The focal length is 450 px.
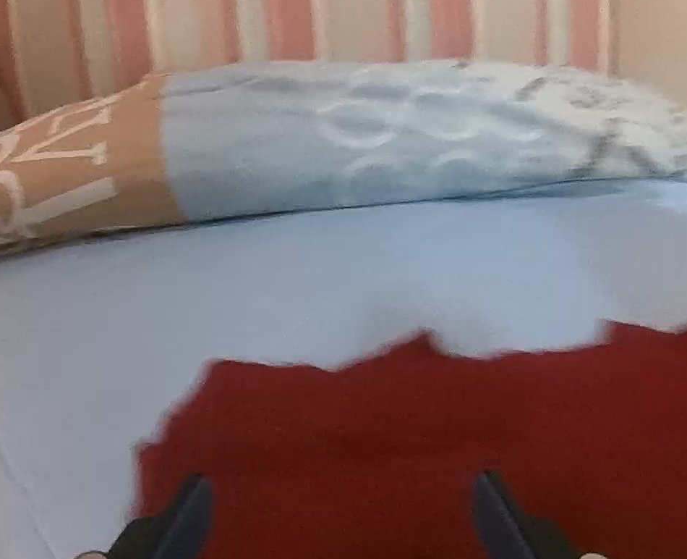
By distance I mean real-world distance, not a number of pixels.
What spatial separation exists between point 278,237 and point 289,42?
111.0cm

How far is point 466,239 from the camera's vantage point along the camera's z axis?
437 millimetres

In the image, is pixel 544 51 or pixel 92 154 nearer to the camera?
pixel 92 154

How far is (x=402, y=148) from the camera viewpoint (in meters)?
0.510

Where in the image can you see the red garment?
(412, 531)

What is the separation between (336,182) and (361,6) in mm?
1086

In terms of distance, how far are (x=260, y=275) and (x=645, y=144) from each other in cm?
58.9

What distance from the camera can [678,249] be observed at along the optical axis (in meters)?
0.411

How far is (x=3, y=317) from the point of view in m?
0.379

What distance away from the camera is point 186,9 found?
3.930 ft

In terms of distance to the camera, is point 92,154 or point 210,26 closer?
point 92,154

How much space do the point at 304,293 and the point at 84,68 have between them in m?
1.434

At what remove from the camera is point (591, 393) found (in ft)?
0.723

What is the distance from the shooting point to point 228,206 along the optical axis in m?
0.517

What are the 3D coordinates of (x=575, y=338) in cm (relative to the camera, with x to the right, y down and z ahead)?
(16.5, 3.7, 28.6)

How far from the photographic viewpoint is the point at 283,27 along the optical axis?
1.273 meters

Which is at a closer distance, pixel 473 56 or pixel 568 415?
pixel 568 415

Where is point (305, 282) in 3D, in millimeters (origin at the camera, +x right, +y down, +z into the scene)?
(-32, 2, 376)
